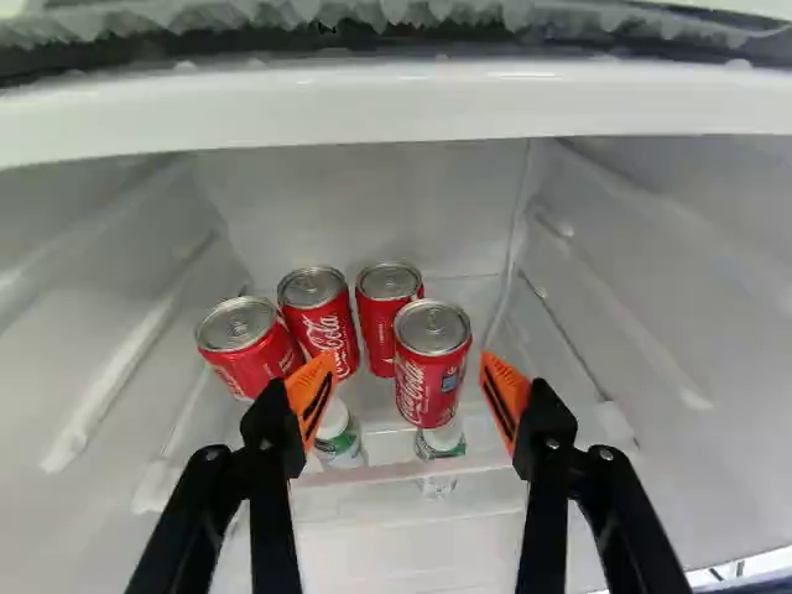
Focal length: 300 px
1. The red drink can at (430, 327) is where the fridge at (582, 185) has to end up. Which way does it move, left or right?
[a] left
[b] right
[a] left
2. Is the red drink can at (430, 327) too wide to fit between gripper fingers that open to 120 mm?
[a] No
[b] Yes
[a] No
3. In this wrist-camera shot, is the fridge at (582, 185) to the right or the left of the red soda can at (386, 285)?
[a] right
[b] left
[a] right
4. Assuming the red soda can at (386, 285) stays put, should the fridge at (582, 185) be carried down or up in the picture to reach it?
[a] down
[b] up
[a] down
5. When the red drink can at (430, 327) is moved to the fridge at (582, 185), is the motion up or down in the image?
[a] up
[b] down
[a] up
